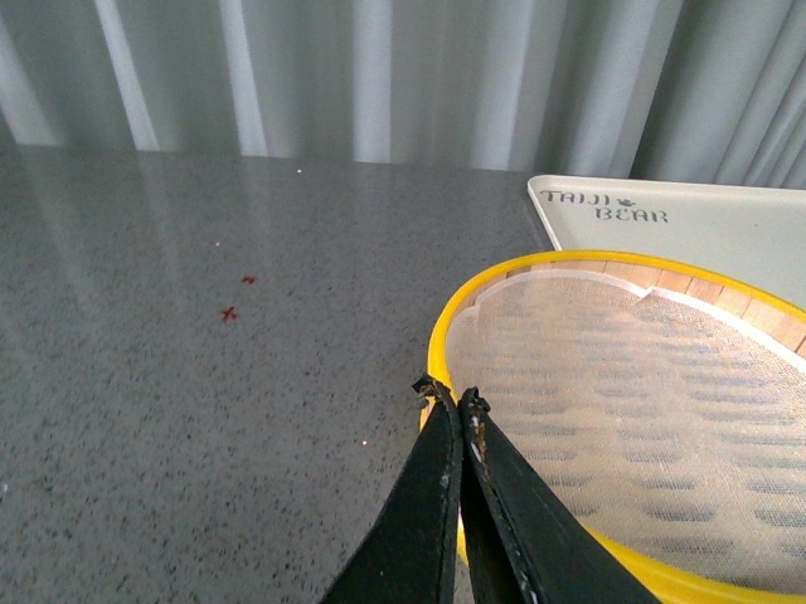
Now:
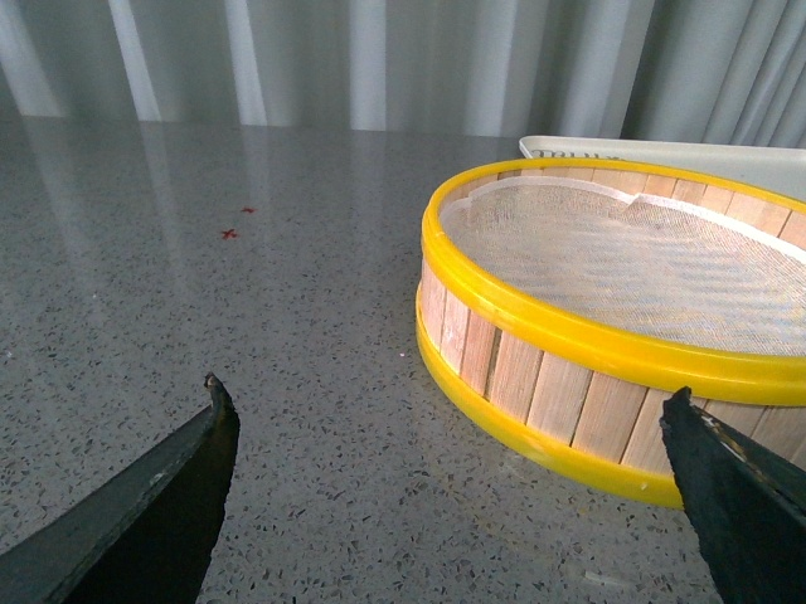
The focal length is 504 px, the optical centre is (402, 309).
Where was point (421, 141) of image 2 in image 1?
[426, 178]
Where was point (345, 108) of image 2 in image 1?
[349, 140]
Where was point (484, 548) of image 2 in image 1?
out of view
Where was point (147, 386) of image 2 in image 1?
[146, 533]
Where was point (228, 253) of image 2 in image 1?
[228, 342]
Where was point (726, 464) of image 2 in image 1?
on the gripper
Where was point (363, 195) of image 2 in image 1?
[366, 257]
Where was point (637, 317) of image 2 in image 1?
[649, 458]
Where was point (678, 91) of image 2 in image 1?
[691, 128]
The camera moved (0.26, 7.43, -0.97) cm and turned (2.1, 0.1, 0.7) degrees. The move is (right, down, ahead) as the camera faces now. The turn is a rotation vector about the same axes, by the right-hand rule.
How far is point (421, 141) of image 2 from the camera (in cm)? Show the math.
In image 1: (426, 178)
Lens distortion: small
With the camera's turn undone = (426, 178) rotated by (-2.1, -0.1, -0.7) degrees = (423, 197)
Shift in y = 197 - 141 = 56 px
Pixels from centre = 197 - 309 = -112 px
Depth = (focal length · move down - pixels from centre · move ahead) / shift = (504 · 7.43 - (-112) · (-0.97)) / 56 = (3744.72 - 108.64) / 56 = 3636.08 / 56 = 64.9 cm
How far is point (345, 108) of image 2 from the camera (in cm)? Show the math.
In image 1: (349, 140)
Lens distortion: small
With the camera's turn undone = (349, 140) rotated by (-2.1, -0.1, -0.7) degrees = (347, 161)
Shift in y = 161 - 108 = 53 px
Pixels from centre = 161 - 309 = -148 px
Depth = (focal length · move down - pixels from centre · move ahead) / shift = (504 · 7.43 - (-148) · (-0.97)) / 53 = (3744.72 - 143.56) / 53 = 3601.16 / 53 = 67.9 cm
